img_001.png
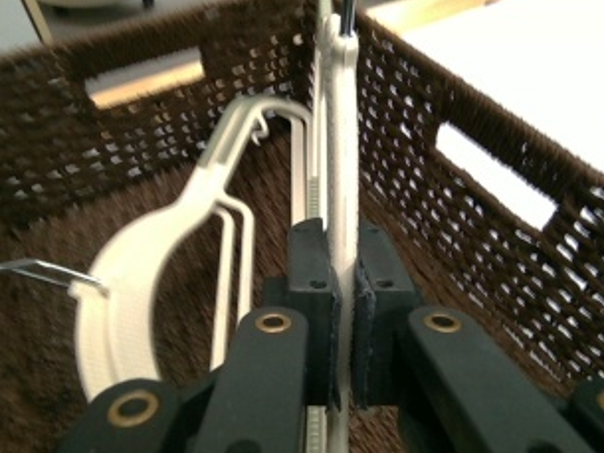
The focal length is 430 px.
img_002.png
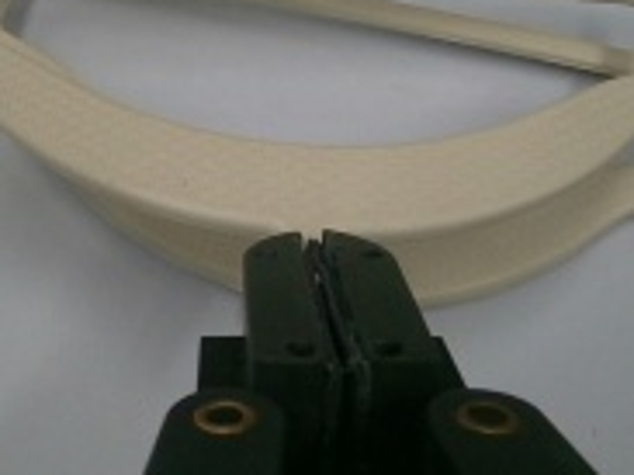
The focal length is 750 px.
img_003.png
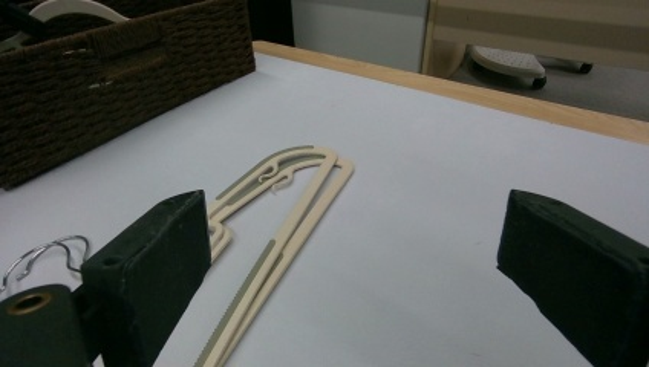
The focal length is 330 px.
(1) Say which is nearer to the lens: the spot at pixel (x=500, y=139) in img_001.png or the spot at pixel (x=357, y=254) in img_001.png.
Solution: The spot at pixel (x=357, y=254) in img_001.png is closest.
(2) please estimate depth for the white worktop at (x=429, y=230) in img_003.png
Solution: Maybe 27.9 centimeters.
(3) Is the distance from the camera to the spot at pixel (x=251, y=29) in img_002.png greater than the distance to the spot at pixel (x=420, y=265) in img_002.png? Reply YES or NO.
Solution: YES
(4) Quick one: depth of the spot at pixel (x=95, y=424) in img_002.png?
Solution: The depth is 13.4 centimeters.
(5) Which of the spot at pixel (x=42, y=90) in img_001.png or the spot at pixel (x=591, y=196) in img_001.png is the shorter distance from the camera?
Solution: Closer: the spot at pixel (x=591, y=196) in img_001.png
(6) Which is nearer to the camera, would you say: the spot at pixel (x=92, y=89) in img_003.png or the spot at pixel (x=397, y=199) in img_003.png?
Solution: I'd say the spot at pixel (x=397, y=199) in img_003.png.
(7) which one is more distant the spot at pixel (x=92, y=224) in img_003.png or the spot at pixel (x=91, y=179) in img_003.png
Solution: The more distant is the spot at pixel (x=91, y=179) in img_003.png.
